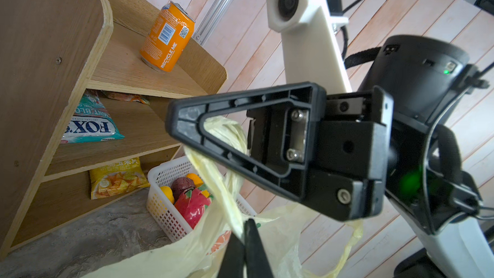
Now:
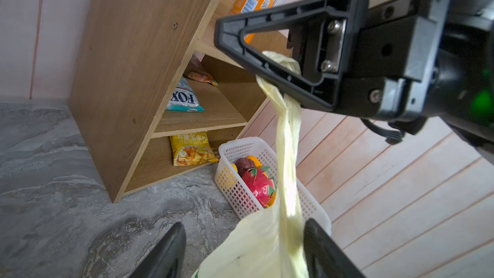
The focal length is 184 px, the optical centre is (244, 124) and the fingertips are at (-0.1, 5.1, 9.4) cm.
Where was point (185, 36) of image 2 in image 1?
[71, 74]
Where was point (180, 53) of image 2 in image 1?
[66, 92]
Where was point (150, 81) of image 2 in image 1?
[34, 119]
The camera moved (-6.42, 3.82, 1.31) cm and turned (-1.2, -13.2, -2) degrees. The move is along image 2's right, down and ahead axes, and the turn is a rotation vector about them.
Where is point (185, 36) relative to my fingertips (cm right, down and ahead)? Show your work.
Match in image 1: (71, 74)
Lens distortion: small
With the camera's turn undone = (71, 74) rotated by (1.2, 13.2, 2) degrees = (138, 74)
Shift in x = 138 - 185 = -47 px
Pixels from centre = 138 - 244 = -106 px
Depth = (focal length × move right - pixels from centre × move ahead) / shift = (184 × (-6.42) - (-106) × 1.31) / (-47) = (-1181.28 - (-138.86)) / (-47) = -1042.42 / (-47) = 22.2 cm
Right of the camera ≈ -7.0 cm
Down from the camera ≈ -9.8 cm
From the fingertips = (right, down, depth) - fingertips = (-7.0, -9.8, 22.2) - (-0.1, 5.1, 9.4) = (-6.9, -14.9, 12.8) cm
Is that point where the fingertips would close? no
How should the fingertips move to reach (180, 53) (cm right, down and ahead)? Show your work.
Match in image 1: (66, 92)
Lens distortion: small
With the camera's turn undone = (66, 92) rotated by (1.2, 13.2, 2) degrees = (135, 89)
Shift in x = 135 - 180 = -45 px
Pixels from centre = 135 - 244 = -109 px
Depth = (focal length × move right - pixels from centre × move ahead) / shift = (184 × (-6.42) - (-109) × 1.31) / (-45) = (-1181.28 - (-142.79)) / (-45) = -1038.49 / (-45) = 23.1 cm
Right of the camera ≈ -7.9 cm
Down from the camera ≈ -8.3 cm
From the fingertips = (right, down, depth) - fingertips = (-7.9, -8.3, 23.1) - (-0.1, 5.1, 9.4) = (-7.8, -13.4, 13.7) cm
Is that point where the fingertips would close? no
